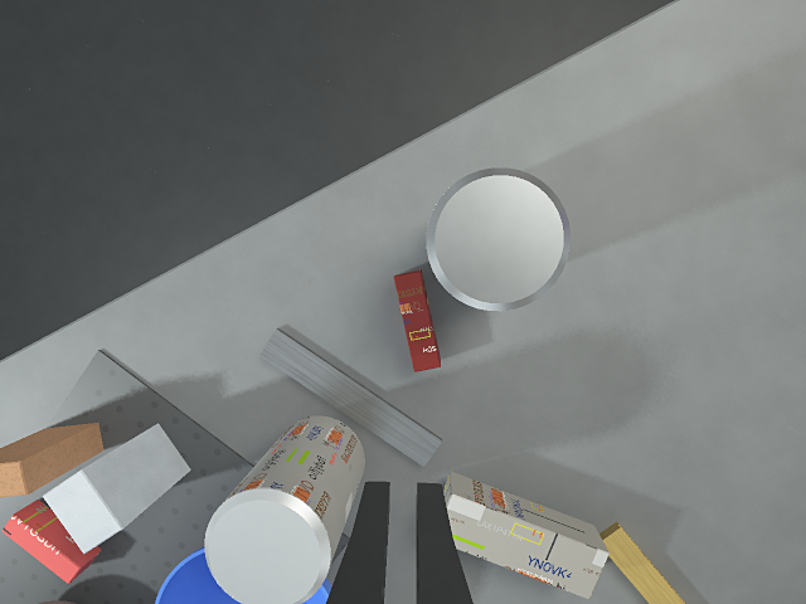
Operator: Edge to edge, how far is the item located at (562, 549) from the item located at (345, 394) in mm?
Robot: 18 mm.
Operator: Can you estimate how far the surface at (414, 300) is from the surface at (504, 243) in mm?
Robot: 114 mm.
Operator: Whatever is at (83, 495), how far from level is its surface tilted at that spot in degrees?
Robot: 0°.
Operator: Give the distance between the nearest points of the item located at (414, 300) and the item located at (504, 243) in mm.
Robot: 10 mm.
